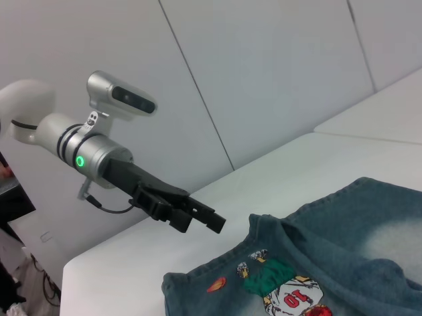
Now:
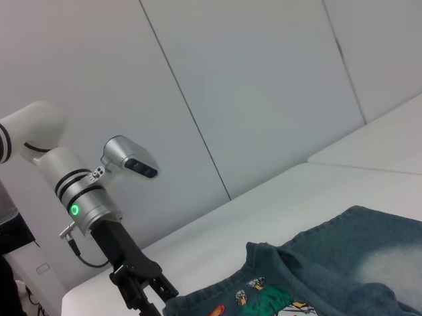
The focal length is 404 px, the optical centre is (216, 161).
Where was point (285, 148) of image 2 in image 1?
[291, 117]
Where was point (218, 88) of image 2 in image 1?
[222, 53]
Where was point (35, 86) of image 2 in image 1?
[30, 51]
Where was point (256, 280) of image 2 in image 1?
[259, 253]
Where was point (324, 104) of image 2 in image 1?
[333, 71]
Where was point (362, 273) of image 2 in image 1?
[369, 248]
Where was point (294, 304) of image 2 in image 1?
[297, 278]
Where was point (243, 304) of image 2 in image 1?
[245, 276]
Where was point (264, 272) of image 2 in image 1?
[267, 245]
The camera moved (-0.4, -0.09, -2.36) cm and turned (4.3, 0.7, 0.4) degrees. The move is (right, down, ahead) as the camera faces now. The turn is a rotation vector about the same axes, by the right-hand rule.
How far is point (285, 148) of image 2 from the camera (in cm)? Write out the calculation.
In image 1: (291, 117)
Lens distortion: small
With the camera's turn undone = (291, 117) rotated by (-4.3, -0.7, -0.4) degrees = (285, 147)
Parallax in y = 147 − 148 = -1 px, too small to triangulate
Estimated depth ≈ 94.7 cm
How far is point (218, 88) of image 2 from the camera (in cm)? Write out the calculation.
In image 1: (222, 53)
Lens distortion: small
With the camera's turn undone = (222, 53) rotated by (-4.3, -0.7, -0.4) degrees = (216, 85)
Parallax in y = 85 − 88 = -3 px, too small to triangulate
Estimated depth ≈ 88.4 cm
